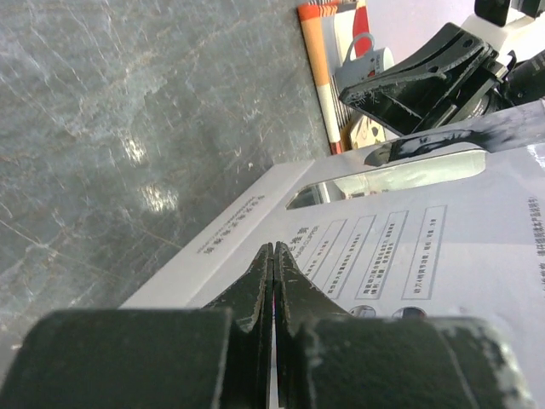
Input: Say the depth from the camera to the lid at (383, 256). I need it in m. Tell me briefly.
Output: About 0.179 m.
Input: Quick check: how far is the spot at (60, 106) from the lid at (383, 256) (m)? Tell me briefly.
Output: 0.217 m or so.
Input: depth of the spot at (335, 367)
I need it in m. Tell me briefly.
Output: Estimated at 0.030 m.
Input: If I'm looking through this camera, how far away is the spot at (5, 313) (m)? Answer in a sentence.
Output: I'd say 0.184 m.
